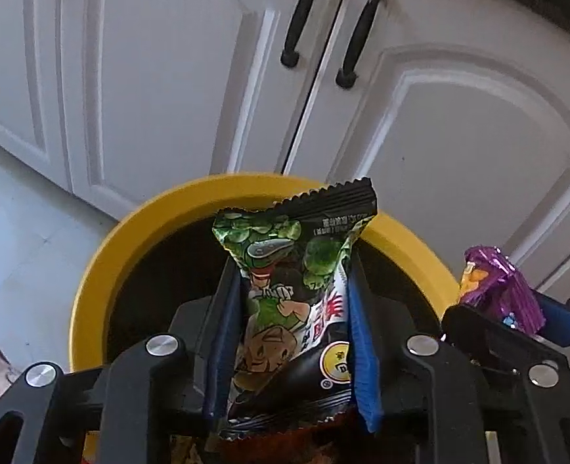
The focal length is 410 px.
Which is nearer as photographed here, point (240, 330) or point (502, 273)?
point (240, 330)

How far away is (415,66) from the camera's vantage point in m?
0.359

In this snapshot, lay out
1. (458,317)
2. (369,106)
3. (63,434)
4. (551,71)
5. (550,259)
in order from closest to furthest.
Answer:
1. (63,434)
2. (458,317)
3. (551,71)
4. (369,106)
5. (550,259)

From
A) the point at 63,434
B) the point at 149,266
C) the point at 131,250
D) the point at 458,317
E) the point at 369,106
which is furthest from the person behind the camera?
the point at 369,106

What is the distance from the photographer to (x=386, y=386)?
0.243 feet

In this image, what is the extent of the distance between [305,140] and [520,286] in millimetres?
349

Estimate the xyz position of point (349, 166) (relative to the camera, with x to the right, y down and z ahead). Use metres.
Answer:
(0.077, -0.077, 0.469)

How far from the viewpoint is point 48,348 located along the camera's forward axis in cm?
66.0

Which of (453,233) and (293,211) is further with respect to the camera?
(453,233)

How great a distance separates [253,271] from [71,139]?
66.1 centimetres

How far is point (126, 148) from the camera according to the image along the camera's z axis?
593mm

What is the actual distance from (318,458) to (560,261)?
385 mm

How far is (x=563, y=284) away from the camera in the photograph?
47.0 cm

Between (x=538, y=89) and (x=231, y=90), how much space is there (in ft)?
1.130

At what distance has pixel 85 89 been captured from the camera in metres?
0.540

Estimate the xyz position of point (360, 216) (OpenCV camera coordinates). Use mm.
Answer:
(23, -4, 120)

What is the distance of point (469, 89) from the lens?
354mm

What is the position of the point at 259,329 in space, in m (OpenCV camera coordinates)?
(-0.007, 0.027, 0.109)

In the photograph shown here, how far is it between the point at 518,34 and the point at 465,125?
0.371 feet

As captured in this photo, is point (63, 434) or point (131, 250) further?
point (131, 250)

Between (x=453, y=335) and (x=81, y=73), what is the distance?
0.596 metres

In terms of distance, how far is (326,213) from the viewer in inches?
4.69

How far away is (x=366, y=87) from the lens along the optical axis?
1.294 ft
